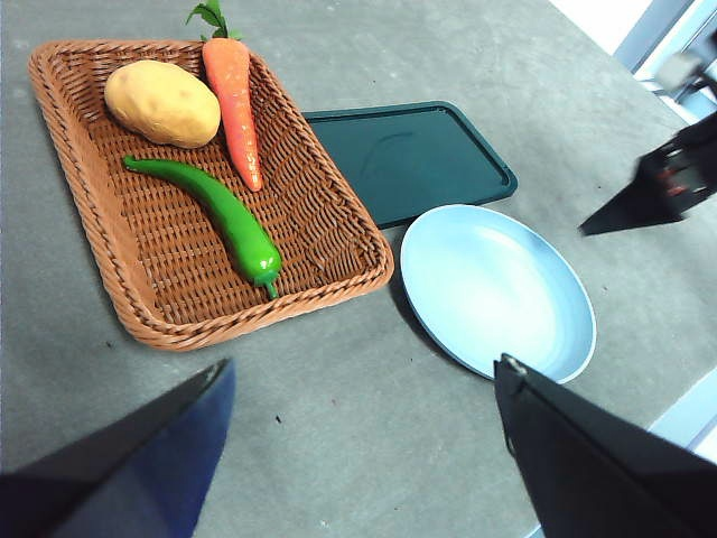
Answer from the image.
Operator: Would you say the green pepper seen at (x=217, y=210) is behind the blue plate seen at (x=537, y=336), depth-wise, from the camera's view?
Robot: No.
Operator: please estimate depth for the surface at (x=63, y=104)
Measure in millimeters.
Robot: 381 mm.
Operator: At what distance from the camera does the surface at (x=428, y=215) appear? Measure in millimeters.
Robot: 498 mm.
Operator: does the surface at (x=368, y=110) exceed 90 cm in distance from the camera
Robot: No.
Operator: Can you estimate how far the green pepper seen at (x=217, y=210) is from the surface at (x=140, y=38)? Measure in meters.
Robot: 0.283 m.
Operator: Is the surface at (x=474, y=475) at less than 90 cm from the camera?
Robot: Yes.
